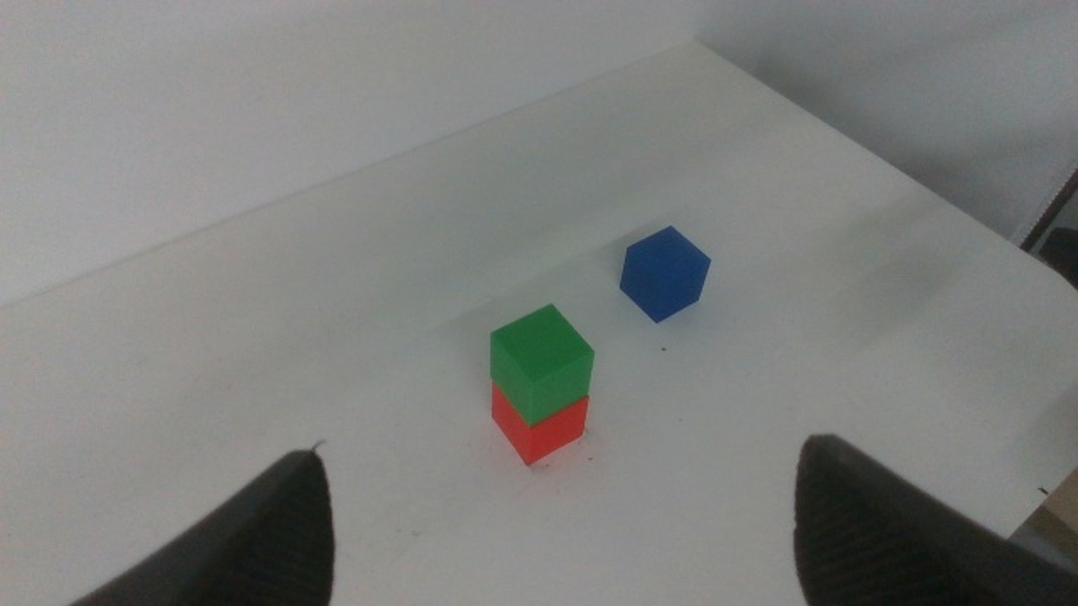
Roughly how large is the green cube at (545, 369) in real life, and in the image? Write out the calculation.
True span: about 6.7 cm
Opposite edges: (516, 320), (567, 406)
Span in the image = sqrt((567 - 516)^2 + (406 - 320)^2) = 100 px
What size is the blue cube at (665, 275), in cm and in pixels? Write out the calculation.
True span: about 7.2 cm
Opposite edges: (633, 244), (694, 302)
Span in the image = sqrt((694 - 633)^2 + (302 - 244)^2) = 84 px
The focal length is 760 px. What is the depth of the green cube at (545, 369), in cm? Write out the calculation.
Distance = focal length * true span / span in the image = 760 * 6.7 / 100 = 50.9 cm
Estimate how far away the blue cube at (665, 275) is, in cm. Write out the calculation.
Distance = focal length * true span / span in the image = 760 * 7.2 / 84 = 65.1 cm
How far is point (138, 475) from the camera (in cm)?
53.8
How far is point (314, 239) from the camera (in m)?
0.696
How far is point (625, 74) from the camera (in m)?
0.868
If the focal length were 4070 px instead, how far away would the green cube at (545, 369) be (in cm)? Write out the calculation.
Distance = focal length * true span / span in the image = 4070 * 6.7 / 100 = 272.7 cm
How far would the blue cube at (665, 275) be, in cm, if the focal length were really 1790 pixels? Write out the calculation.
Distance = focal length * true span / span in the image = 1790 * 7.2 / 84 = 153.4 cm
